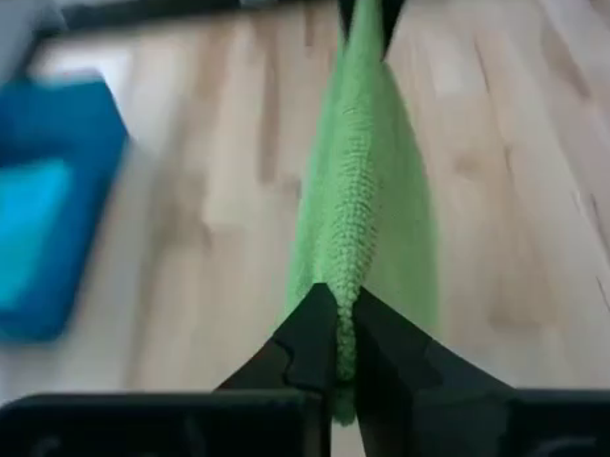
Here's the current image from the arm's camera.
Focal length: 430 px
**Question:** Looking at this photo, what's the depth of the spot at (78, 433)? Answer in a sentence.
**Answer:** It's 3.5 centimeters away.

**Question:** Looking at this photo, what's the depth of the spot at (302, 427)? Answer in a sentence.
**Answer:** It's 3.5 centimeters away.

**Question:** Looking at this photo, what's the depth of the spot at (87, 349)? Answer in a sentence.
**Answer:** It's 32.5 centimeters away.

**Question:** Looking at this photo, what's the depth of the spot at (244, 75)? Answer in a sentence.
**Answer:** It's 47.3 centimeters away.

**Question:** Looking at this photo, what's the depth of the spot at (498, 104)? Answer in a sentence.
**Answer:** It's 39.6 centimeters away.

